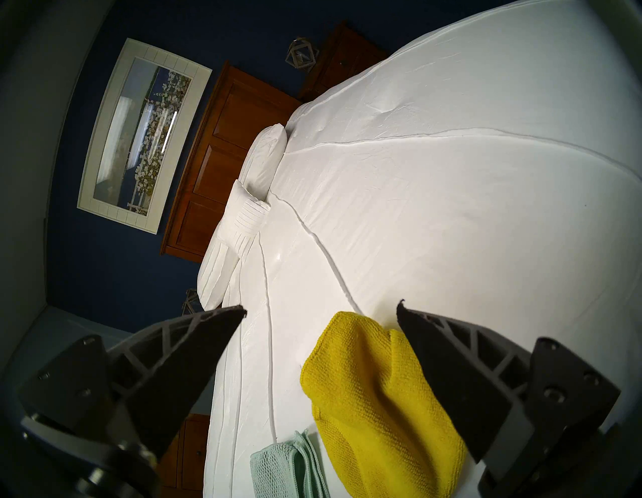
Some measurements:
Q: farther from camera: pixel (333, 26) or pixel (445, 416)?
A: pixel (333, 26)
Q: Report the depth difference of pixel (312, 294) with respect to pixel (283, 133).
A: Estimated -87 cm.
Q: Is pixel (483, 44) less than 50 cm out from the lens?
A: yes
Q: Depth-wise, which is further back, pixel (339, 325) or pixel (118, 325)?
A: It would be pixel (118, 325).
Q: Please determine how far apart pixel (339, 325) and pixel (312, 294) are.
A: Best guess: 22 cm.
